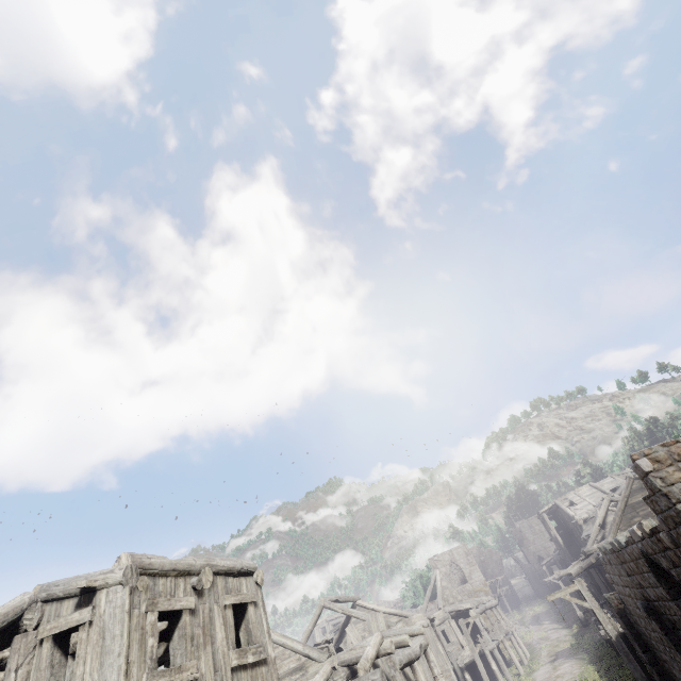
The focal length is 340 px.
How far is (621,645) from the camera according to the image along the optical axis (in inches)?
465

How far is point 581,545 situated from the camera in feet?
132

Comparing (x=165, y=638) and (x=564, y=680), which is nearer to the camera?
(x=165, y=638)

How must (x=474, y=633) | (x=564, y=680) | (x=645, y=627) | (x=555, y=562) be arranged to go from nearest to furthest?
(x=645, y=627)
(x=564, y=680)
(x=474, y=633)
(x=555, y=562)

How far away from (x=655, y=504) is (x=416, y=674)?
12355 mm

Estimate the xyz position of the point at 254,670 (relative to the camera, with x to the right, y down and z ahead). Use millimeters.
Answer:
(-2087, 8051, 8297)

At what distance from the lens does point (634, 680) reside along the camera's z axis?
17391mm

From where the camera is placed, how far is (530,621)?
4766 cm

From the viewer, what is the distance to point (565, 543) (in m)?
43.1

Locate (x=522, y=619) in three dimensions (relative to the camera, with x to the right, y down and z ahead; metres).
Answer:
(27.37, 41.89, 51.06)

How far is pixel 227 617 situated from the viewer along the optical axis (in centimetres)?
841

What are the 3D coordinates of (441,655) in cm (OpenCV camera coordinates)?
(674, 2114, 2281)

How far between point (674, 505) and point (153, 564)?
11761 millimetres

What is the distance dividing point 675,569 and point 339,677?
12.4 meters

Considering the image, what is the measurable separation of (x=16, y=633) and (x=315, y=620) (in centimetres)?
2142

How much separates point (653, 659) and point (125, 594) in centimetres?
2260

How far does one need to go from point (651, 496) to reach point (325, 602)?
22.3 metres

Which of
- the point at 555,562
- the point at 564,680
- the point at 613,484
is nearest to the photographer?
the point at 564,680

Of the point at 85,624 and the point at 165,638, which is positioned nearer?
the point at 85,624

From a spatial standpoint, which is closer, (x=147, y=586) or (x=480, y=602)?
(x=147, y=586)

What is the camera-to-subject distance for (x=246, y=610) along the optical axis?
918cm

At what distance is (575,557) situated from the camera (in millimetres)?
42031

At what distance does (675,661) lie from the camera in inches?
530
